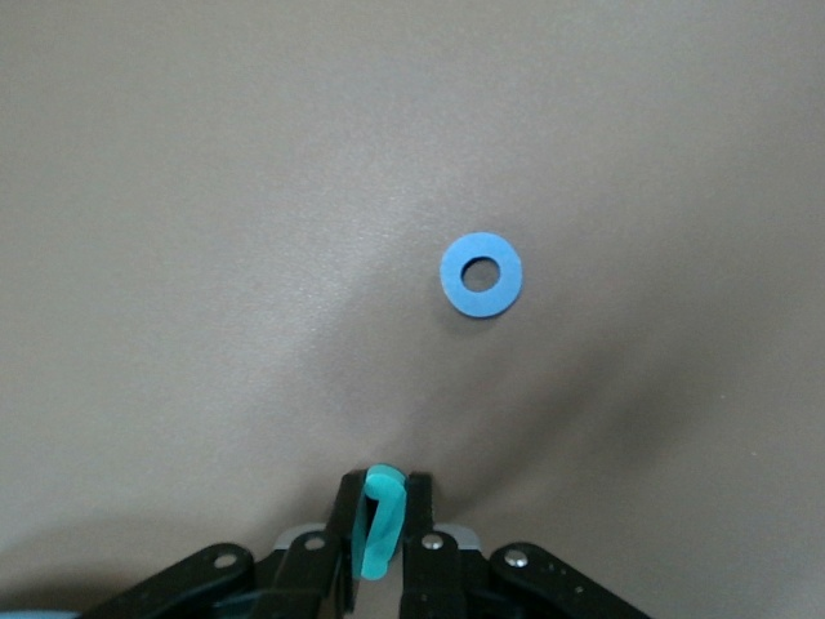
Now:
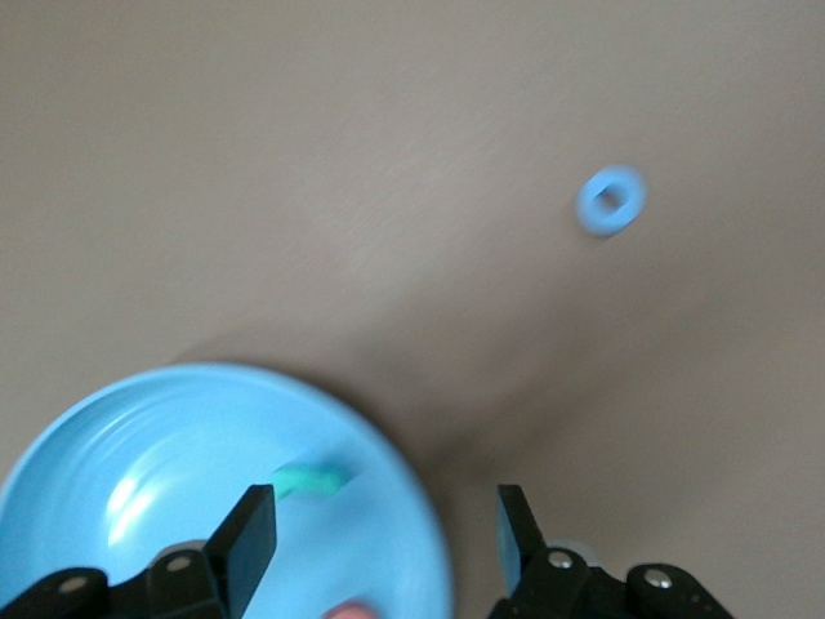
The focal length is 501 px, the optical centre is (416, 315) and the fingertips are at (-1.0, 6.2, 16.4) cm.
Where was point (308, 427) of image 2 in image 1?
out of view
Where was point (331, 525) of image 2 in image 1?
out of view
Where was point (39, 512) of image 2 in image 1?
out of view
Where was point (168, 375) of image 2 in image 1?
out of view
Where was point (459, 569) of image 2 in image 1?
out of view
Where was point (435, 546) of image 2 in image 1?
out of view
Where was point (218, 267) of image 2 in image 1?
out of view
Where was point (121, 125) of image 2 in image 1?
out of view
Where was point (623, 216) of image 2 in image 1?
[500, 296]
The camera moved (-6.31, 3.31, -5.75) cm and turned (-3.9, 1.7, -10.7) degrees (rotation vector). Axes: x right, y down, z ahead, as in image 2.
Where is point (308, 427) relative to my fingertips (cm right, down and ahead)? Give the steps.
Match in image 1: out of view, so can't triangulate
Depth by eye ≈ 21.4 cm
Right of the camera = (x - centre x) × depth / focal length = (308 - 416) × 21.4 / 501 = -4.6 cm
Down from the camera = (y - centre y) × depth / focal length = (427 - 315) × 21.4 / 501 = 4.8 cm
From the fingertips = (right, down, depth) - fingertips = (-4.6, 4.8, 21.4) - (-1.0, 6.2, 16.4) = (-3.6, -1.4, 5.0) cm
Would the fingertips close on that exact spot? no
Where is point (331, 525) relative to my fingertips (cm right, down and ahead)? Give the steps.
Match in image 1: out of view, so can't triangulate
Depth by eye ≈ 22.1 cm
Right of the camera = (x - centre x) × depth / focal length = (331 - 416) × 22.1 / 501 = -3.7 cm
Down from the camera = (y - centre y) × depth / focal length = (525 - 315) × 22.1 / 501 = 9.3 cm
From the fingertips = (right, down, depth) - fingertips = (-3.7, 9.3, 22.1) - (-1.0, 6.2, 16.4) = (-2.7, 3.1, 5.7) cm
Would the fingertips close on that exact spot? no
